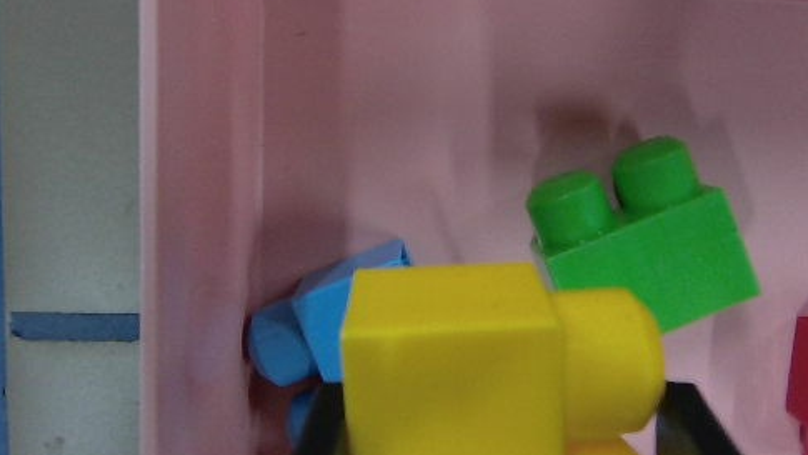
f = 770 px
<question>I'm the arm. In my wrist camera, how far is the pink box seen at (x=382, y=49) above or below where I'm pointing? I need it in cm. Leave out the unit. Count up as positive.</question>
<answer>7.5</answer>
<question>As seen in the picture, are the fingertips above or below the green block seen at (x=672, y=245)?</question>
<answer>below</answer>
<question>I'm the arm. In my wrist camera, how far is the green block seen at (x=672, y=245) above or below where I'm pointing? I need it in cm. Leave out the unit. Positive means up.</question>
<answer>1.2</answer>
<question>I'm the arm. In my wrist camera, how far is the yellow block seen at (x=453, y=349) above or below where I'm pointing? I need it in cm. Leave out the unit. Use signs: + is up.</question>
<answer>2.0</answer>
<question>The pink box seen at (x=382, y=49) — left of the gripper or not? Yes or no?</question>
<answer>yes</answer>
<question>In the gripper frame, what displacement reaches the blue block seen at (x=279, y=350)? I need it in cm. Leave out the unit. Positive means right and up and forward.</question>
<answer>[-7.0, -2.2, 8.7]</answer>
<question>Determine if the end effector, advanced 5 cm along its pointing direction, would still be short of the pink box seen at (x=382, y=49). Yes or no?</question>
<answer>yes</answer>
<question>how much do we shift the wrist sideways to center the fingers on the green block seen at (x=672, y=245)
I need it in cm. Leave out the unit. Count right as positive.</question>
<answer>5.7</answer>
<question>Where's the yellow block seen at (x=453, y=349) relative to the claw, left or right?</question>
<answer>left</answer>
